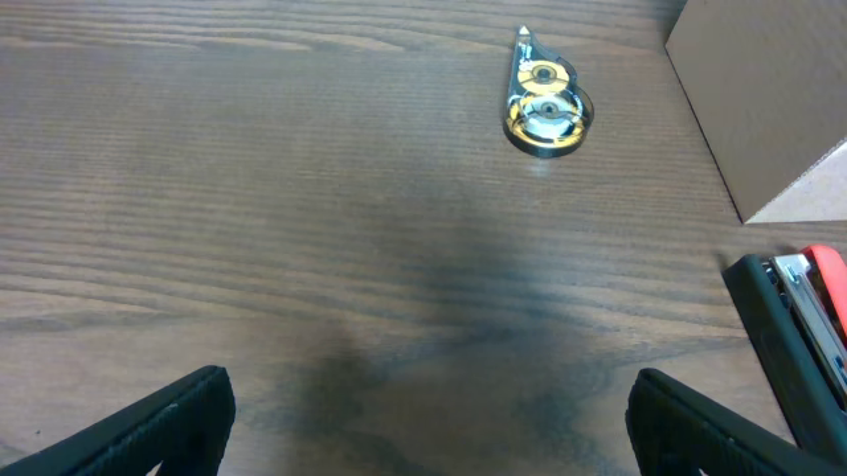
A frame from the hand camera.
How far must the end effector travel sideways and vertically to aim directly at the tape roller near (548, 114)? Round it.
6 centimeters right / 3 centimeters up

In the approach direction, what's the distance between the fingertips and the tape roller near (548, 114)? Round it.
16 centimeters

